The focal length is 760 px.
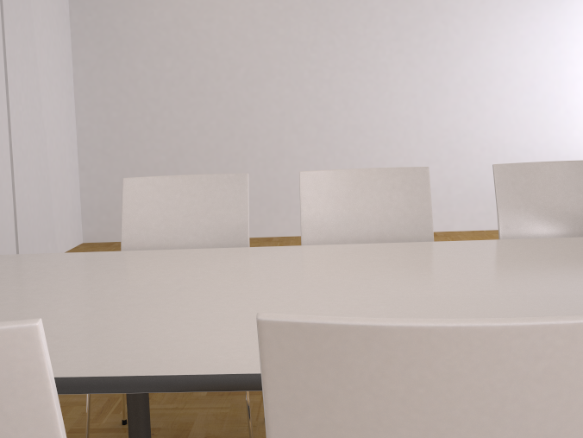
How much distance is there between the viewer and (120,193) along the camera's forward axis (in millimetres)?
7305

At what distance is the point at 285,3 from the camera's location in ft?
23.0

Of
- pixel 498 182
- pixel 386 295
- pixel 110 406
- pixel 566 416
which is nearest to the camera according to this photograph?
pixel 566 416

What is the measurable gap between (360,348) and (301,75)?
648 centimetres

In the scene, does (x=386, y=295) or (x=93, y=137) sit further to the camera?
(x=93, y=137)

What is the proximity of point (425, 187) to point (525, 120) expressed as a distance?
183 inches

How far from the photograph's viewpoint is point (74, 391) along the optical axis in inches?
49.4

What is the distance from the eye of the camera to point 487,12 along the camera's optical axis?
6.93 m

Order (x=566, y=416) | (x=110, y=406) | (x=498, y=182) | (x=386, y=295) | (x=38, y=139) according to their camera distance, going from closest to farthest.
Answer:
1. (x=566, y=416)
2. (x=386, y=295)
3. (x=498, y=182)
4. (x=110, y=406)
5. (x=38, y=139)

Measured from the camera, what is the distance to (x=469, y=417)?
797mm

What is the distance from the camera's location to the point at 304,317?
78 centimetres

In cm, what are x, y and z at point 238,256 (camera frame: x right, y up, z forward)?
(-16, -11, 228)

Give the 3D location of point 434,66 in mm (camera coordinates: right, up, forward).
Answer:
(1317, 1402, 7014)

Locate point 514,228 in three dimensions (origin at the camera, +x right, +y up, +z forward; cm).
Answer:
(79, -3, 274)

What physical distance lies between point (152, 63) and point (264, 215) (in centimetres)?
179

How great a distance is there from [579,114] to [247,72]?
308 cm

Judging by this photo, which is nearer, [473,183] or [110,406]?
[110,406]

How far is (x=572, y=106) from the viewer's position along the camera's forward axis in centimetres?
701

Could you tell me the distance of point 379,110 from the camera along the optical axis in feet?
23.3

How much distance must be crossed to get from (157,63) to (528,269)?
574cm

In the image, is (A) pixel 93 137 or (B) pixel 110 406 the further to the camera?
(A) pixel 93 137

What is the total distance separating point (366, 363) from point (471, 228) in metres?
6.62

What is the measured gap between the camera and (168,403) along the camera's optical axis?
3.12m
